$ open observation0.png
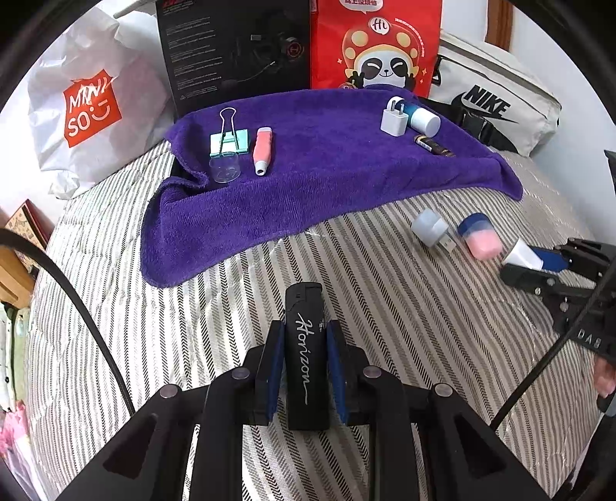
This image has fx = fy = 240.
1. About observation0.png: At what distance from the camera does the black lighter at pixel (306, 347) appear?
0.112 m.
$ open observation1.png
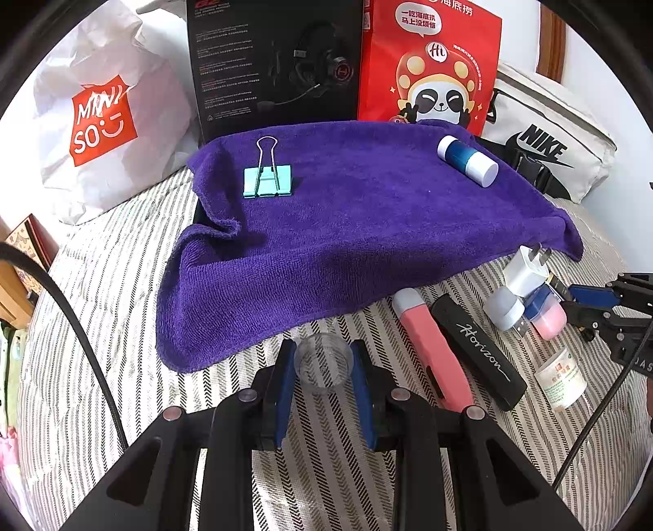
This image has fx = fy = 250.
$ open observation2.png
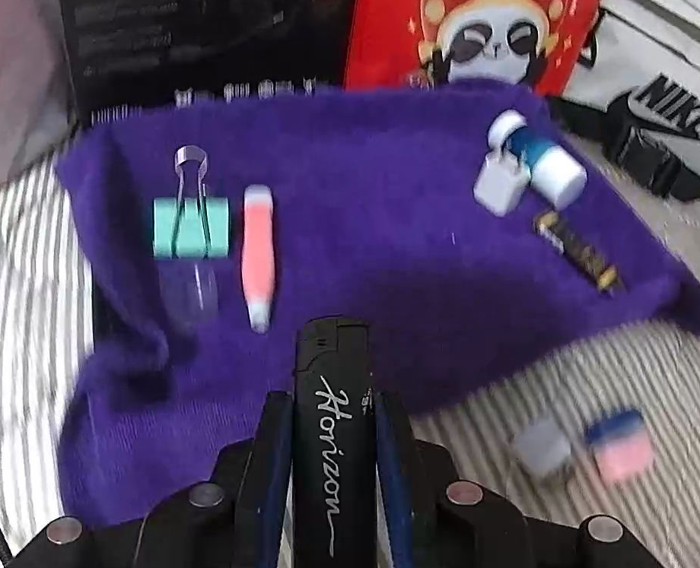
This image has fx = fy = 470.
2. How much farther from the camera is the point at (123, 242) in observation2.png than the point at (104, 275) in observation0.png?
0.065 m.
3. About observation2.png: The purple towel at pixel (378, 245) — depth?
0.264 m.
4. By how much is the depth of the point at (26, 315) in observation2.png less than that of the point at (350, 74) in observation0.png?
0.059 m.
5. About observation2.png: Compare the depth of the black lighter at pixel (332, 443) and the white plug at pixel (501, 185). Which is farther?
The white plug.
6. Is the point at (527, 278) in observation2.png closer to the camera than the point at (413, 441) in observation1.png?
No.
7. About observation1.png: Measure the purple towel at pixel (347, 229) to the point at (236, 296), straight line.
0.097 m.
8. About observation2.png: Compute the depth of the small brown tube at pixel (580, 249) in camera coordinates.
0.279 m.
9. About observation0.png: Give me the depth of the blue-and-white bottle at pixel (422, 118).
0.230 m.
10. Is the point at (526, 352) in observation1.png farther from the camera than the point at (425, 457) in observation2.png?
Yes.
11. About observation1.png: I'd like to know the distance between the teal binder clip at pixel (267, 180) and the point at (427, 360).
0.182 m.
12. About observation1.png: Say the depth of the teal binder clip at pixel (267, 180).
0.198 m.
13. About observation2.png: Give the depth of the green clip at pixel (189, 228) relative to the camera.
0.235 m.
